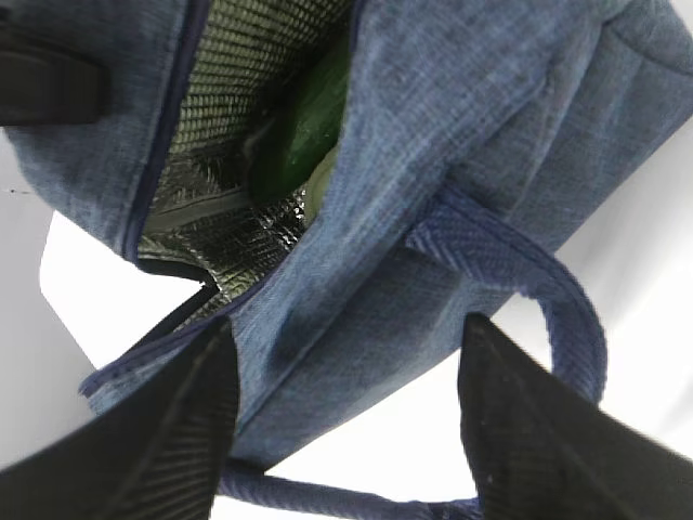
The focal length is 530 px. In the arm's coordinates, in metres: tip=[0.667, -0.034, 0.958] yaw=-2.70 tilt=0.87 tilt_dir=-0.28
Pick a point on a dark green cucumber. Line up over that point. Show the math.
Dark green cucumber: at (309, 120)
Going straight down, the gripper lands at: (581, 321)
Gap right in the picture ≈ -0.089 m
Gap up in the picture ≈ 0.094 m
Picture right, in the arm's axes = (cos(yaw), sin(yaw)) = (cos(-2.70), sin(-2.70)) = (-0.904, -0.427)
Picture up, in the arm's axes = (-sin(yaw), cos(yaw)) = (0.427, -0.904)
Move = gap right × picture right + gap up × picture up = -0.089 × (-0.904, -0.427) + 0.094 × (0.427, -0.904) = (0.121, -0.047) m
Goal = tip + move = (0.667, -0.034) + (0.121, -0.047) = (0.788, -0.081) m
Distance to move = √(0.121² + (-0.047)²) = 0.130 m
Lined up to begin with (within 0.02 m)? 0.130 ≥ 0.02, so no
